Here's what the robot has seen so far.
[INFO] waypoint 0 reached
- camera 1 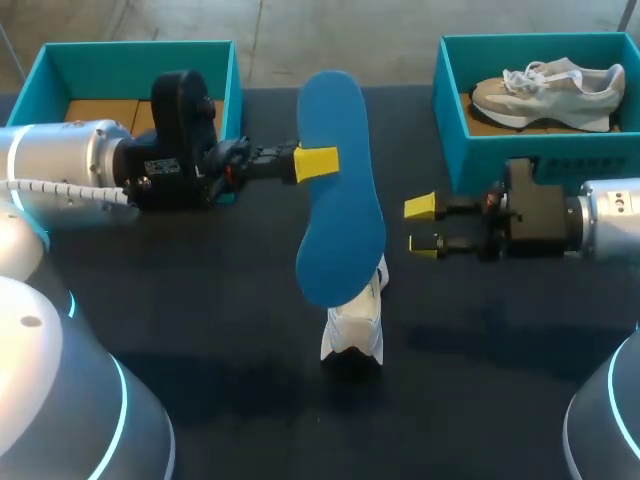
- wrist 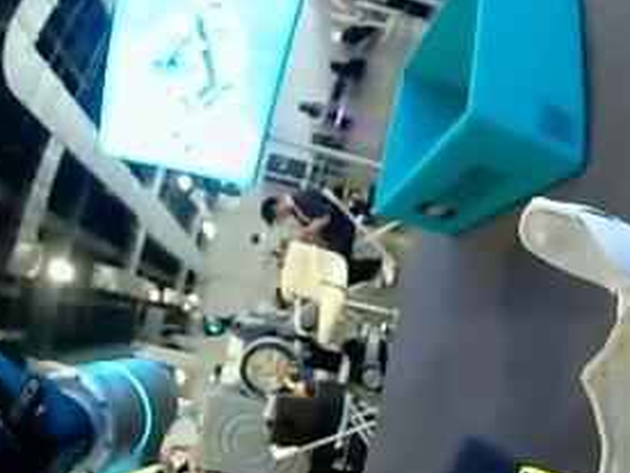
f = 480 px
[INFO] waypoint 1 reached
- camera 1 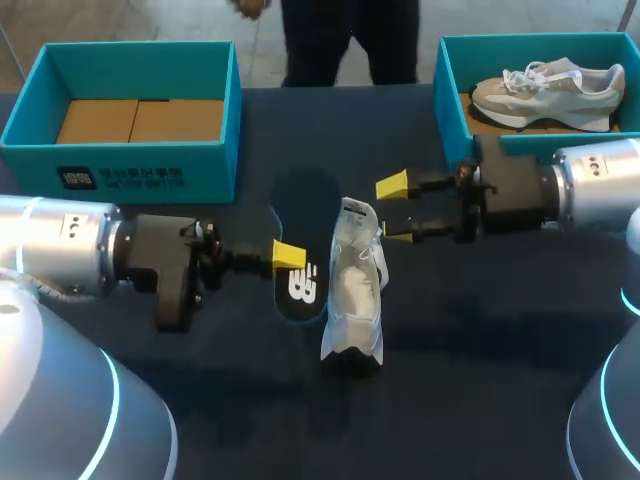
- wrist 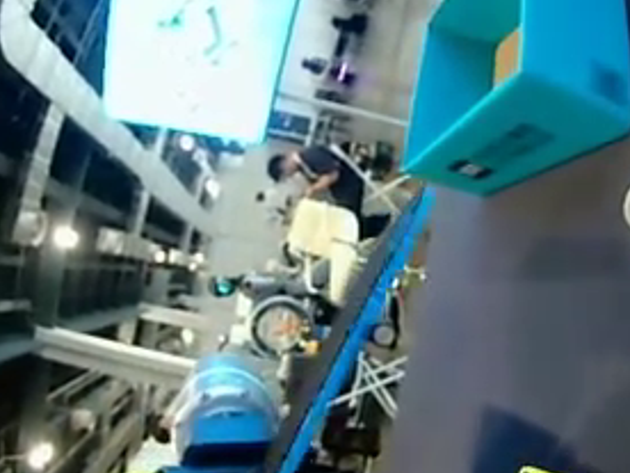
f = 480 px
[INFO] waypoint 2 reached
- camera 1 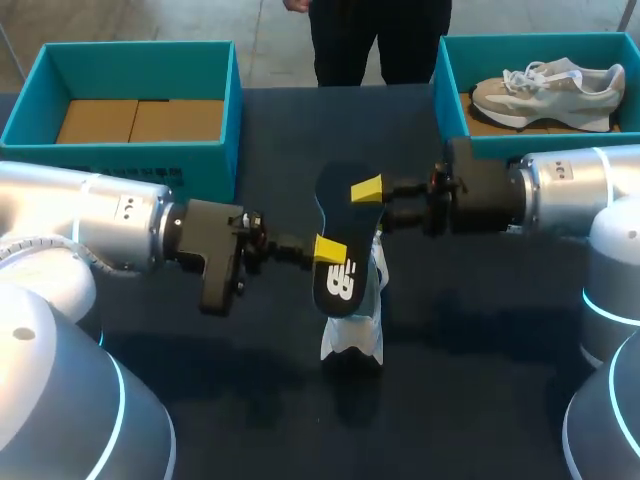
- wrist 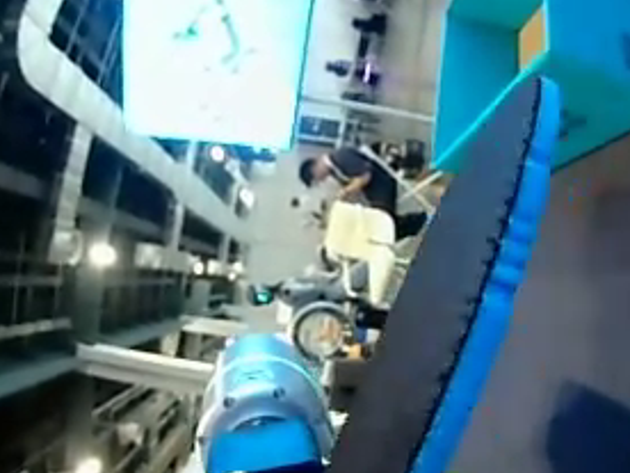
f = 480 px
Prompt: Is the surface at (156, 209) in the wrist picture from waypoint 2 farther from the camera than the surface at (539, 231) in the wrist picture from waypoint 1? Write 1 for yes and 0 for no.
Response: 1

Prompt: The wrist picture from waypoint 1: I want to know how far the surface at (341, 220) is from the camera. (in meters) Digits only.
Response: 3.13

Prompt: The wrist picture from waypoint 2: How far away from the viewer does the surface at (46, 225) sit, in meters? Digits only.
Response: 5.35

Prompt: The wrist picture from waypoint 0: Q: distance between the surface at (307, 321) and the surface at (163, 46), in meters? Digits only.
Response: 2.24

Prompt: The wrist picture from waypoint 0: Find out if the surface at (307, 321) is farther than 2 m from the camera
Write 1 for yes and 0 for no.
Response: 1

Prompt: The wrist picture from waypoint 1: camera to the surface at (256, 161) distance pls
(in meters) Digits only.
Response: 7.06

